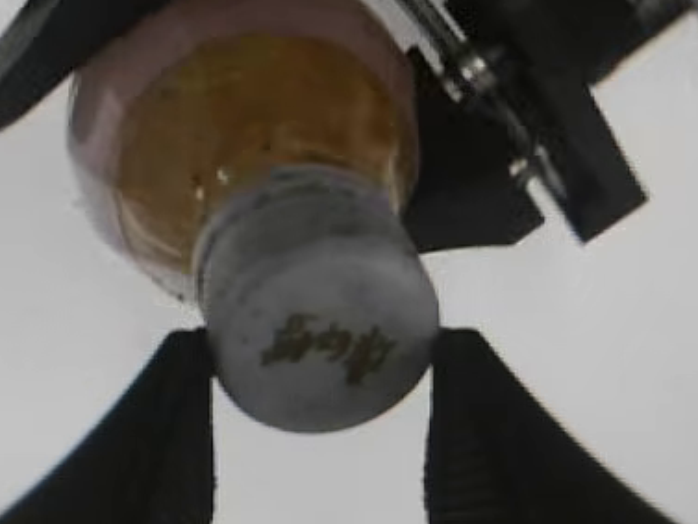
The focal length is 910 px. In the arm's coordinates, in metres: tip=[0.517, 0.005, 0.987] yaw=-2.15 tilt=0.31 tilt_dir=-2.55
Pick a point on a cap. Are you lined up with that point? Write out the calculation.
Cap: at (321, 324)
Going straight down, the gripper lands at: (325, 401)
Error right in the picture ≈ -0.002 m
Error up in the picture ≈ 0.018 m
Picture right, in the arm's axes = (cos(yaw), sin(yaw)) = (cos(-2.15), sin(-2.15)) = (-0.547, -0.837)
Picture up, in the arm's axes = (-sin(yaw), cos(yaw)) = (0.837, -0.547)
Move = error right × picture right + error up × picture up = -0.002 × (-0.547, -0.837) + 0.018 × (0.837, -0.547) = (0.016, -0.008) m
New position = tip + move = (0.517, 0.005) + (0.016, -0.008) = (0.533, -0.003) m
Length of the move = √(0.016² + (-0.008)²) = 0.018 m
Lined up (within 0.02 m)? 0.018 < 0.02, so yes
